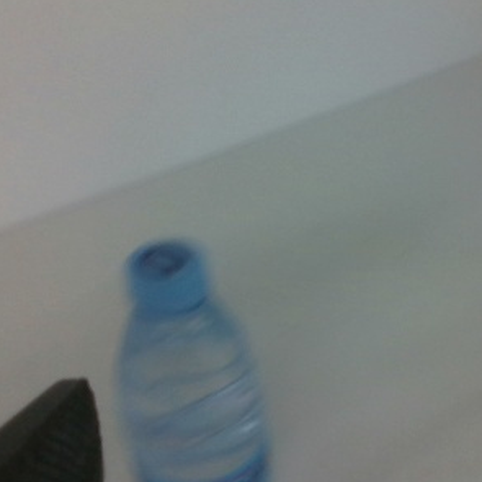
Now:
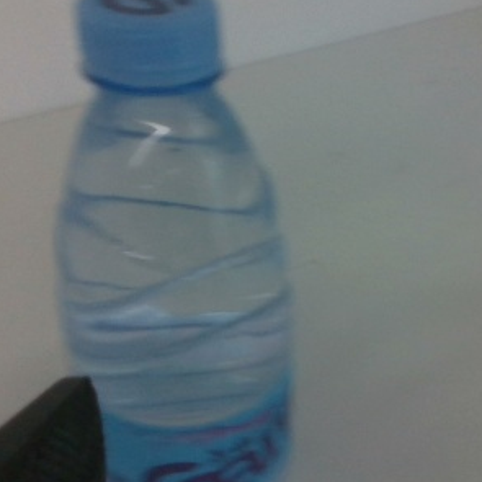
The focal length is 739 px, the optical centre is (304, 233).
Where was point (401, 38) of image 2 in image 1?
[379, 108]
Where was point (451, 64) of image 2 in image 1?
[420, 135]
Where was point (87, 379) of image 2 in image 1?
on the gripper
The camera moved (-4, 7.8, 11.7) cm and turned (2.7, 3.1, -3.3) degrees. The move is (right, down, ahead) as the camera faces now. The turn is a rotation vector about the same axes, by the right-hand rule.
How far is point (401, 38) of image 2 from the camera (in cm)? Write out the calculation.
Match in image 1: (379, 108)
Lens distortion: small
Corrected for the turn = (379, 108) rotated by (-2.7, -3.1, 3.3) degrees = (344, 147)
Shift in y = 147 - 38 = 109 px
Pixels from centre = 147 - 233 = -86 px
Depth = (focal length · move down - pixels from centre · move ahead) / shift = (739 · 7.8 - (-86) · 11.7) / 109 = (5764.2 - (-1006.2)) / 109 = 6770.4 / 109 = 62.1 cm
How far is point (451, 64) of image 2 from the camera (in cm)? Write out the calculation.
Match in image 1: (420, 135)
Lens distortion: small
Corrected for the turn = (420, 135) rotated by (-2.7, -3.1, 3.3) degrees = (383, 176)
Shift in y = 176 - 64 = 112 px
Pixels from centre = 176 - 233 = -57 px
Depth = (focal length · move down - pixels from centre · move ahead) / shift = (739 · 7.8 - (-57) · 11.7) / 112 = (5764.2 - (-666.9)) / 112 = 6431.1 / 112 = 57.4 cm
